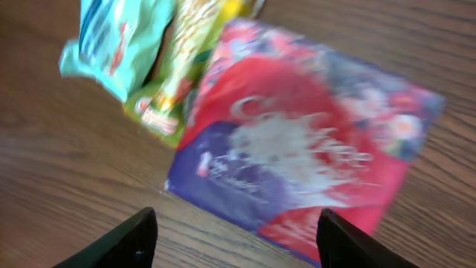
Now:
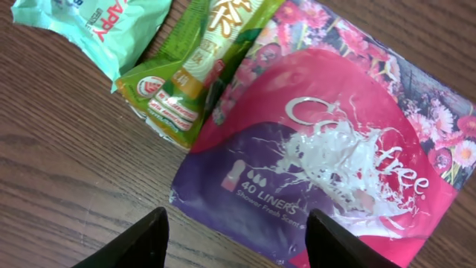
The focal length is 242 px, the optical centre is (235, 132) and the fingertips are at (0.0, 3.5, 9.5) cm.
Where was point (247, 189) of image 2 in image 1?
[216, 174]
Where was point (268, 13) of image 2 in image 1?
[215, 36]
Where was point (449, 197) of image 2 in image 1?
[399, 168]
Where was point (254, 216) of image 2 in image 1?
[225, 195]
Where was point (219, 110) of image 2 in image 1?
[191, 115]
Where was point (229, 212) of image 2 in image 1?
[206, 193]
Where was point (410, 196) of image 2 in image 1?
[349, 169]
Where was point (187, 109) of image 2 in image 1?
[170, 118]
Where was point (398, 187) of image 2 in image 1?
[334, 162]
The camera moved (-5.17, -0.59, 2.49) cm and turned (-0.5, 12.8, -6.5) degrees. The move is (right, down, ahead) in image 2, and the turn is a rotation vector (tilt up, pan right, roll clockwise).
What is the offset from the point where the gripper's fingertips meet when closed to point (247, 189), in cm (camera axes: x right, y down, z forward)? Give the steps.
In image 1: (216, 174)
Lens distortion: small
With the camera's turn undone = (216, 174) rotated by (0.5, -12.8, 6.5) degrees = (155, 168)
Parallax in x = 155 − 247 = -92 px
Pixels from centre = 155 − 235 = -80 px
Depth = (focal length × move right − pixels from centre × move ahead) ÷ parallax = (242 × (-5.17) − (-80) × 2.49) ÷ (-92) = (-1251.14 − (-199.2)) ÷ (-92) = -1051.94 ÷ (-92) = 11.4 cm
Right of the camera = (x − centre x) × depth ÷ focal length = (247 − 235) × 11.4 ÷ 242 = 0.6 cm
Down from the camera = (y − centre y) × depth ÷ focal length = (189 − 132) × 11.4 ÷ 242 = 2.7 cm
From the fingertips = (right, down, depth) − fingertips = (0.6, 2.7, 11.4) − (0.0, 3.5, 9.5) = (0.6, -0.8, 1.9) cm
Between the fingers? no
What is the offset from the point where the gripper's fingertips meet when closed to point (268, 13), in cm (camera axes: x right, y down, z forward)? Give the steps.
In image 1: (215, 36)
Lens distortion: small
With the camera's turn undone = (215, 36) rotated by (0.5, -12.8, 6.5) degrees = (170, 25)
Parallax in x = 170 − 268 = -98 px
Pixels from centre = 170 − 235 = -65 px
Depth = (focal length × move right − pixels from centre × move ahead) ÷ parallax = (242 × (-5.17) − (-65) × 2.49) ÷ (-98) = (-1251.14 − (-161.85)) ÷ (-98) = -1089.29 ÷ (-98) = 11.1 cm
Right of the camera = (x − centre x) × depth ÷ focal length = (268 − 235) × 11.1 ÷ 242 = 1.5 cm
Down from the camera = (y − centre y) × depth ÷ focal length = (13 − 132) × 11.1 ÷ 242 = -5.5 cm
From the fingertips = (right, down, depth) − fingertips = (1.5, -5.5, 11.1) − (0.0, 3.5, 9.5) = (1.5, -9.0, 1.6) cm
Between the fingers? no
